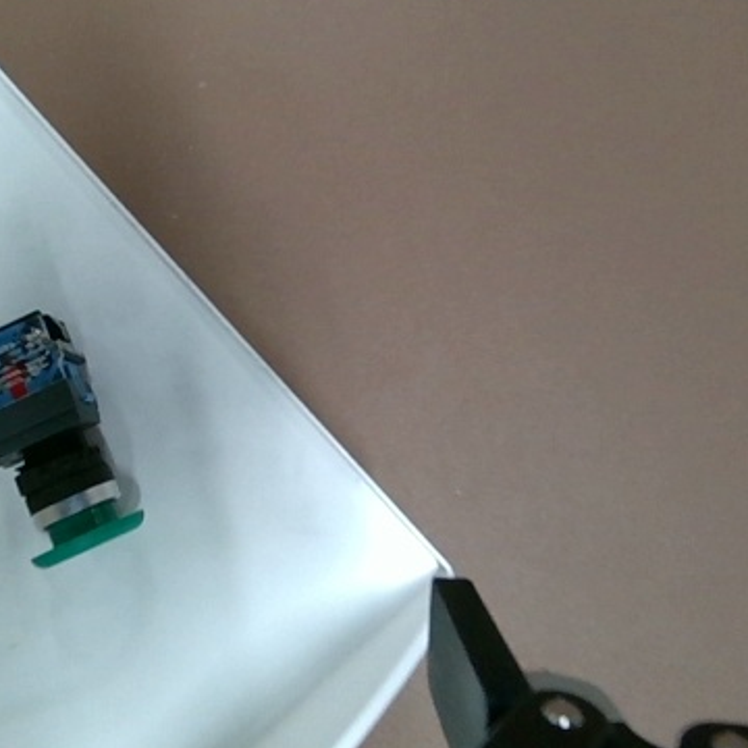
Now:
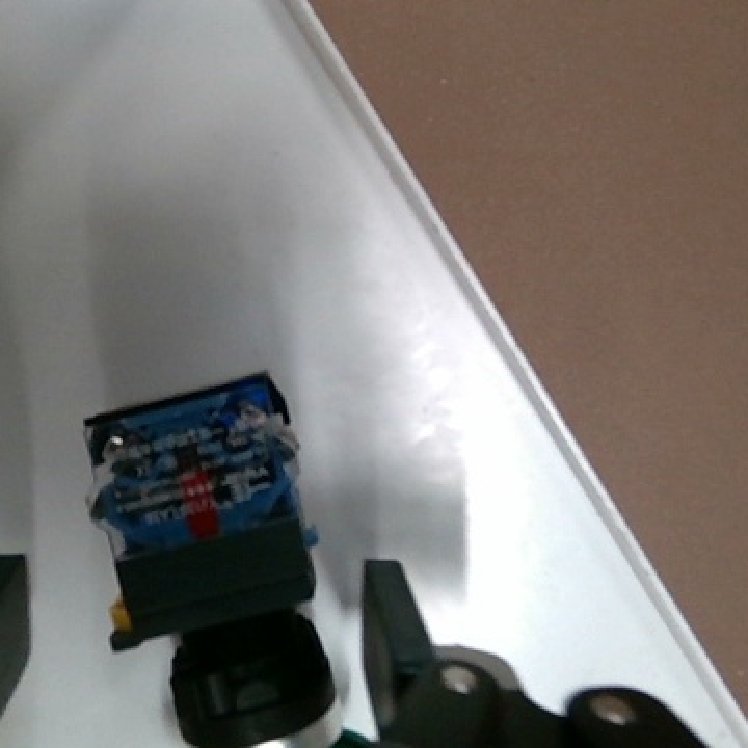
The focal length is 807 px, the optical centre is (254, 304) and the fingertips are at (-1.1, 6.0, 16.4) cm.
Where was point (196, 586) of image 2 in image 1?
[19, 423]
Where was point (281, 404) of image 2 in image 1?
[52, 323]
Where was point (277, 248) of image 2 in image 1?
[54, 252]
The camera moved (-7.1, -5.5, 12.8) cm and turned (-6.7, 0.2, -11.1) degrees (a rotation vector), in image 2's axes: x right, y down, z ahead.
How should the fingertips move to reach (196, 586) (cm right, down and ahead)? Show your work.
Match in image 1: (19, 423)
Lens distortion: small
Corrected for the turn = (19, 423) rotated by (6.7, -0.2, 11.1) degrees = (8, 281)
Shift in y = 281 − 586 = -305 px
Pixels from centre = 281 − 304 = -23 px
Depth = (focal length × move down − pixels from centre × move ahead) / shift = (807 × (-5.5) − (-23) × 12.8) / (-305) = (-4438.5 − (-294.4)) / (-305) = -4144.1 / (-305) = 13.6 cm
Right of the camera = (x − centre x) × depth / focal length = (196 − 254) × 13.6 / 807 = -1.0 cm
Down from the camera = (y − centre y) × depth / focal length = (586 − 304) × 13.6 / 807 = 4.8 cm
Offset = (right, down, depth) − fingertips = (-1.0, 4.8, 13.6) − (-1.1, 6.0, 16.4) = (0.1, -1.2, -2.8) cm
Between the fingers? maybe
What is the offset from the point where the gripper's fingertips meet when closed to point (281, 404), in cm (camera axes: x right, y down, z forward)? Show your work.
Match in image 1: (52, 323)
Lens distortion: small
Corrected for the turn = (52, 323) rotated by (6.7, -0.2, 11.1) degrees = (57, 189)
Shift in x = 57 − 281 = -224 px
Pixels from centre = 57 − 254 = -197 px
Depth = (focal length × move right − pixels from centre × move ahead) / shift = (807 × (-7.1) − (-197) × 12.8) / (-224) = (-5729.7 − (-2521.6)) / (-224) = -3208.1 / (-224) = 14.3 cm
Right of the camera = (x − centre x) × depth / focal length = (281 − 254) × 14.3 / 807 = 0.5 cm
Down from the camera = (y − centre y) × depth / focal length = (404 − 304) × 14.3 / 807 = 1.8 cm
Offset = (right, down, depth) − fingertips = (0.5, 1.8, 14.3) − (-1.1, 6.0, 16.4) = (1.6, -4.2, -2.1) cm
Between the fingers? no
